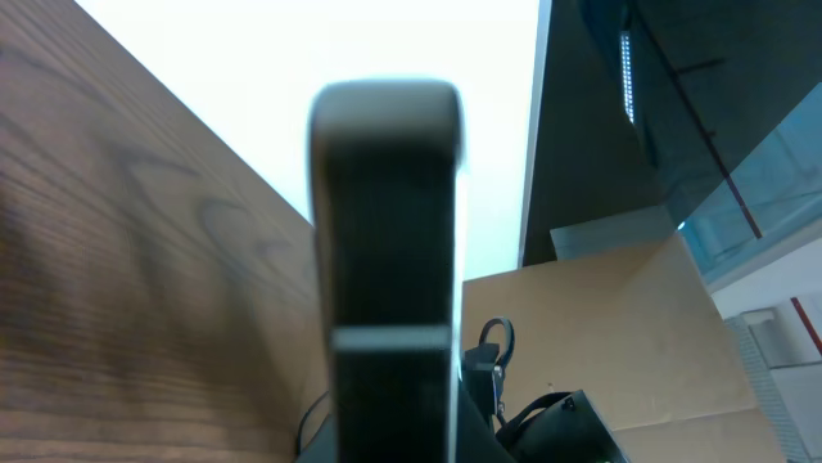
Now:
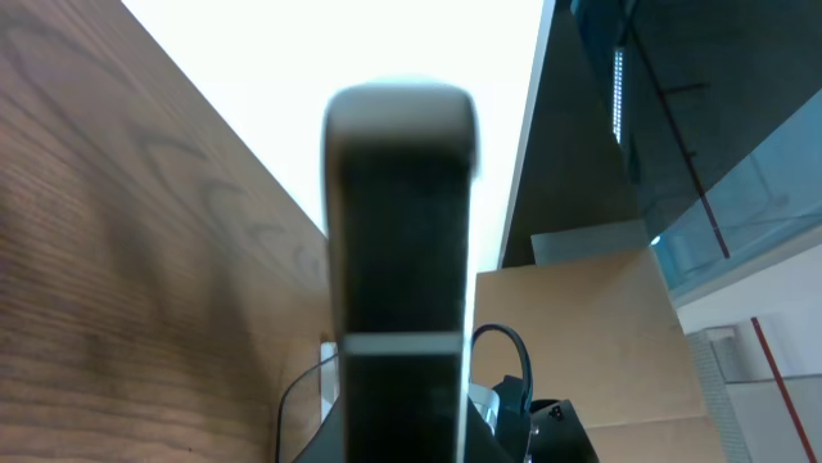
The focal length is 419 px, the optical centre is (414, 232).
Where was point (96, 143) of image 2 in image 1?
[70, 166]
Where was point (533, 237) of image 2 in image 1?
[552, 231]
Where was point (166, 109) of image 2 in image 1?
[149, 127]
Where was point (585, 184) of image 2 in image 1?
[601, 173]
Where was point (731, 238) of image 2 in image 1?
[761, 217]
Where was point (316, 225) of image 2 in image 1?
hidden
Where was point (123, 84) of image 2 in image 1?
[99, 102]
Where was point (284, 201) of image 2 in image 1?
[288, 215]
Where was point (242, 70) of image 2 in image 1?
[226, 79]
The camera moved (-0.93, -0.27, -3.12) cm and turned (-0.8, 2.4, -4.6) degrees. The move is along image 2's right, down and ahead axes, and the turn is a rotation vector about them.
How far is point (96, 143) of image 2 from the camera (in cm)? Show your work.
Match in image 1: (70, 166)
Lens distortion: small
With the camera's turn undone = (70, 166) rotated by (0.8, -2.4, 4.6) degrees = (46, 128)
Shift in x = 46 - 96 = -50 px
Pixels from centre = 46 - 414 = -368 px
Depth = (focal length * move right - pixels from centre * move ahead) / shift = (419 * (-0.93) - (-368) * (-3.12)) / (-50) = (-389.67 - 1148.16) / (-50) = -1537.83 / (-50) = 30.8 cm
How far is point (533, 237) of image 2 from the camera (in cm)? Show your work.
Match in image 1: (552, 231)
Lens distortion: small
With the camera's turn undone = (552, 231) rotated by (0.8, -2.4, 4.6) degrees = (533, 235)
Shift in y = 235 - 237 = -2 px, too small to triangulate
Estimated depth: about 126.3 cm
